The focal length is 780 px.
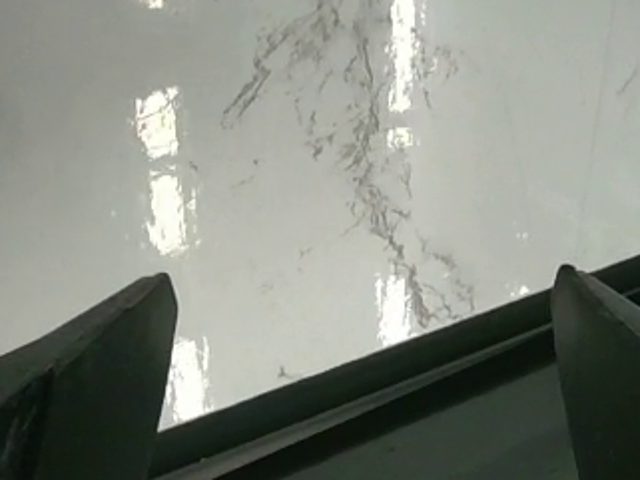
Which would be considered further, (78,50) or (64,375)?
(78,50)

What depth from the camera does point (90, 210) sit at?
0.634ft

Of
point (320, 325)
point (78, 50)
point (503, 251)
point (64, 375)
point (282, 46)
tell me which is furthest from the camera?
point (503, 251)

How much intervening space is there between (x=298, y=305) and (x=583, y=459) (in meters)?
0.122

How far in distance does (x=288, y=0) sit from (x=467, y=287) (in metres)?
0.126

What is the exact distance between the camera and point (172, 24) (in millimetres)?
183

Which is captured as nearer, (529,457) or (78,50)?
(78,50)

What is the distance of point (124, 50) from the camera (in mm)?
180

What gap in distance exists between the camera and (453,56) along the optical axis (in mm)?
228

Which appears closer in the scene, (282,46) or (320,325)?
(282,46)

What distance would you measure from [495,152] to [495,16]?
0.046 m

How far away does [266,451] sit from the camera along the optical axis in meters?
0.259

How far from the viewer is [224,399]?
240 mm

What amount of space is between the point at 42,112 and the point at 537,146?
160mm

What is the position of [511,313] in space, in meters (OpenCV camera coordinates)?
(0.073, 0.028, 0.294)

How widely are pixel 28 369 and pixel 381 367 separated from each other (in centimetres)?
18.1

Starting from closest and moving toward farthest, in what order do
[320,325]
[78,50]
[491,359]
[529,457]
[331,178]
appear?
[78,50] < [331,178] < [320,325] < [491,359] < [529,457]

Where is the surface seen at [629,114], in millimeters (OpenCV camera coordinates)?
(114, -46, 279)

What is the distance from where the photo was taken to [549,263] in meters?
0.292

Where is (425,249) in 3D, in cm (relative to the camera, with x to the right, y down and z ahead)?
(3.5, 0.3, 25.6)

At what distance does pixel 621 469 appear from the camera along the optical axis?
11.0 cm

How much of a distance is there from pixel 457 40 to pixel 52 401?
168mm

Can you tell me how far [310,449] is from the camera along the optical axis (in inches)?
10.58
